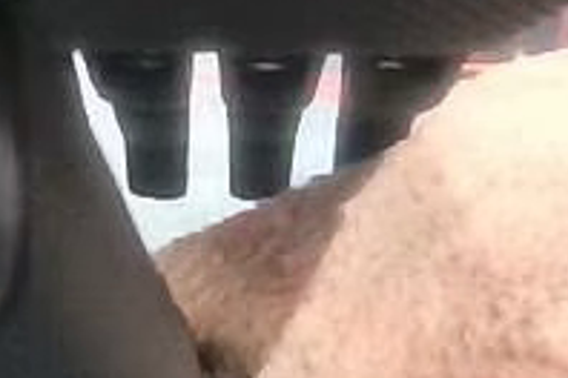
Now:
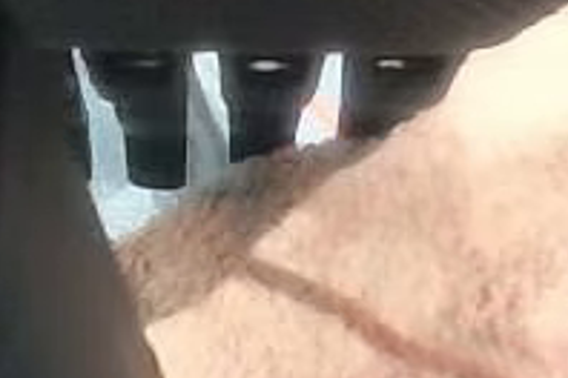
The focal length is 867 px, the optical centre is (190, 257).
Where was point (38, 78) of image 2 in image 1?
on the gripper
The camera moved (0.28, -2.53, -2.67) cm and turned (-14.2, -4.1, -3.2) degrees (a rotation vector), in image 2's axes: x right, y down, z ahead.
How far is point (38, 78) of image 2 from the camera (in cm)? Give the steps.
Same point in image 1: it moves with the camera, so can't triangulate
Depth by eye ≈ 6.2 cm
